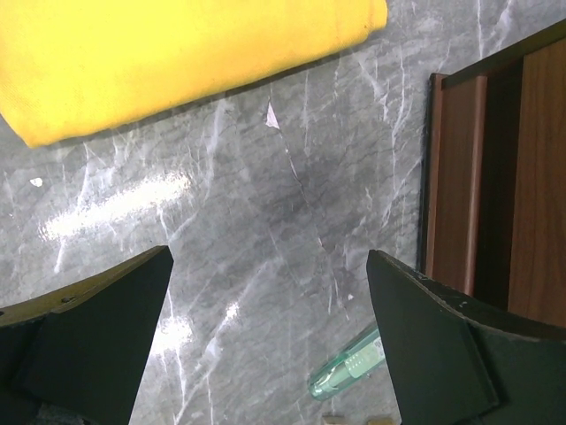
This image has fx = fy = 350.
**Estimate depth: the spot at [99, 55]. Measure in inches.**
Depth: 8.6 in.

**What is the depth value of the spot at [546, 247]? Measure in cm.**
Estimated at 19.2 cm.

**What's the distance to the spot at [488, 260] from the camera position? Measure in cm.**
The spot at [488, 260] sits about 23.3 cm away.

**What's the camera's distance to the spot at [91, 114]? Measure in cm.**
Looks like 22.1 cm.

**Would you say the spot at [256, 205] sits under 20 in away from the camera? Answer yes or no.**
yes

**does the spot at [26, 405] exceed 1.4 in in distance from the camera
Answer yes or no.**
yes

